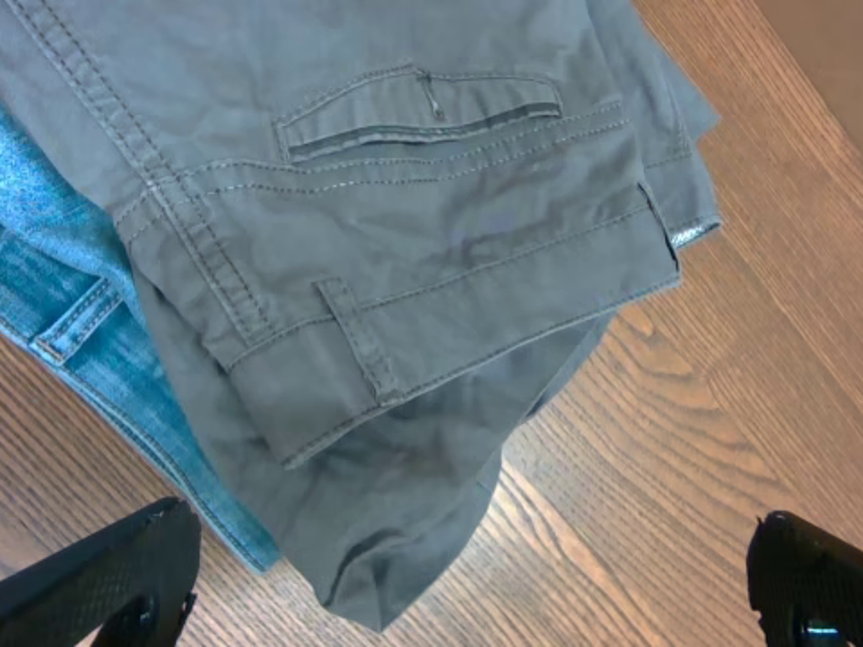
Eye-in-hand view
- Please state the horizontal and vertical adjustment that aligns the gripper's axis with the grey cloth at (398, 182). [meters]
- Left: 0.030 meters / up: 0.024 meters
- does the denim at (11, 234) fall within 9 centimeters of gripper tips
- No
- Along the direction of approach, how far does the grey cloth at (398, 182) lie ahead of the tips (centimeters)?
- 15.1 centimeters
